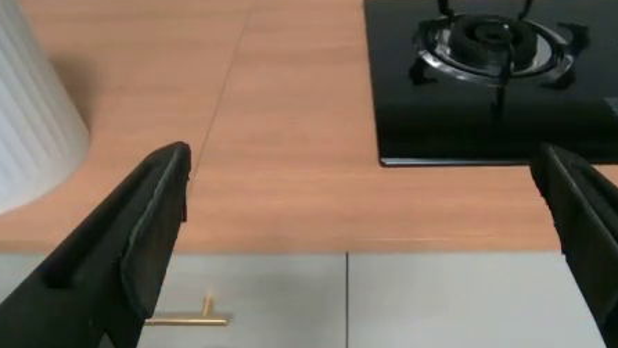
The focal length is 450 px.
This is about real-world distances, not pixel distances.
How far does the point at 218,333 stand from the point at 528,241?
0.399 metres

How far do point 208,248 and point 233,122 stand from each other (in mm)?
172

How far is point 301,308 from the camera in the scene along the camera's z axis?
1.749 ft

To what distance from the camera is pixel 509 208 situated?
427 millimetres

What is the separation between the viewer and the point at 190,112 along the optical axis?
54.6 centimetres

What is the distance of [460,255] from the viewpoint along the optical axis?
42.4 centimetres

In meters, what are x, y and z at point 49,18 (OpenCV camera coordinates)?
(-0.417, -0.250, 0.741)

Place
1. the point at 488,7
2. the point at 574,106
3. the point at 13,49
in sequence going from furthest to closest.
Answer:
1. the point at 488,7
2. the point at 574,106
3. the point at 13,49

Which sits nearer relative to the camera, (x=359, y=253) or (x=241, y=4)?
(x=359, y=253)

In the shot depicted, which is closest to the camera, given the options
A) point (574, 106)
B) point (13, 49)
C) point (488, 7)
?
point (13, 49)

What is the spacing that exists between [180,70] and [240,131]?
16.1 centimetres

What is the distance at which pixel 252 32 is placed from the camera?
0.679m

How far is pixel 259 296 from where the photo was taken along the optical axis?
51.2 centimetres

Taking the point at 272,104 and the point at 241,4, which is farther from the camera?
the point at 241,4

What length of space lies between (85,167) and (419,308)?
401mm

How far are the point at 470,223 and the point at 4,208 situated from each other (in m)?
0.437

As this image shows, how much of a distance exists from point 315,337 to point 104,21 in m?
0.576

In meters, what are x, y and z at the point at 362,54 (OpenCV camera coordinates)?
(0.074, -0.165, 0.620)

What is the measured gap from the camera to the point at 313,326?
0.580 m

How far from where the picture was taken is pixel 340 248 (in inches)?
16.28

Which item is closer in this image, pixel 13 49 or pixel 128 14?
pixel 13 49

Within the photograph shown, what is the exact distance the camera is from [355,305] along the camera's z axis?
20.61 inches

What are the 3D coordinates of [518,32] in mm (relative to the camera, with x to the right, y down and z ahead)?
(297, -200, 623)
